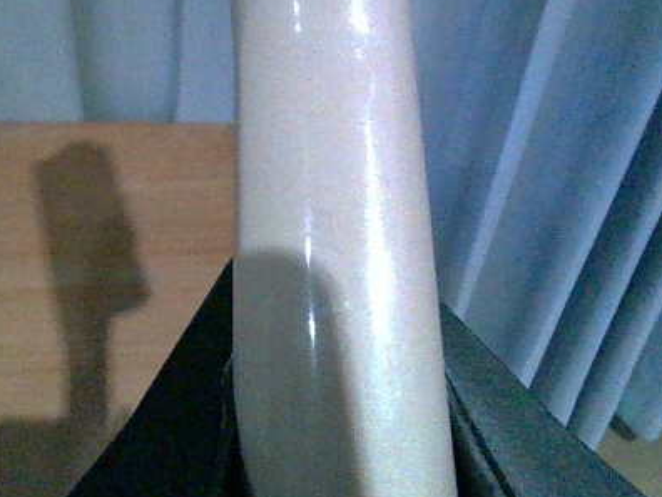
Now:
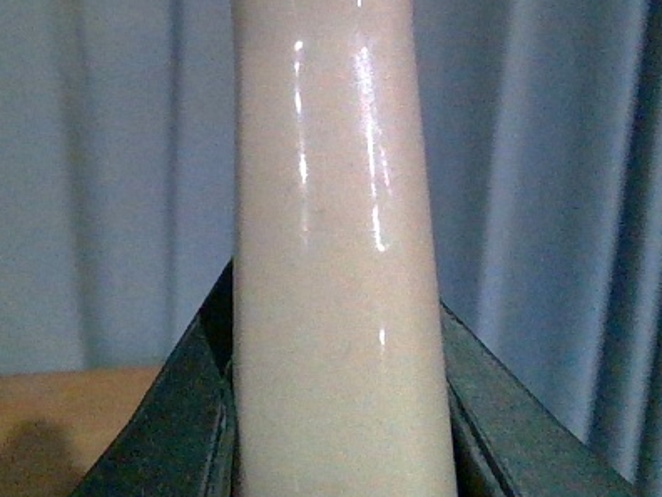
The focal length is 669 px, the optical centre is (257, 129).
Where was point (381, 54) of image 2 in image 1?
moved
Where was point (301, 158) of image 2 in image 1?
moved
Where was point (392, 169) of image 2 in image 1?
moved
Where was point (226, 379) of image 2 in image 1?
on the gripper
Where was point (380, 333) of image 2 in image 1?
moved
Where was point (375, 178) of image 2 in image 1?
moved
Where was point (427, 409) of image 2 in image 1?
on the gripper
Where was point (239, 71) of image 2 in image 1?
moved
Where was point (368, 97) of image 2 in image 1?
moved
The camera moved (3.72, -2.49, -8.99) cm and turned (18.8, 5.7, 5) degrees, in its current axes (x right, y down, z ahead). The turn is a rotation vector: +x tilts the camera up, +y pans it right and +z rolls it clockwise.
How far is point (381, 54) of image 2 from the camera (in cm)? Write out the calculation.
Same point in image 1: it moved, so can't triangulate
Depth ≈ 7.9 cm
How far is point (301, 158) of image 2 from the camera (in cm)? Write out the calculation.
Same point in image 1: it moved, so can't triangulate
Depth ≈ 7.5 cm
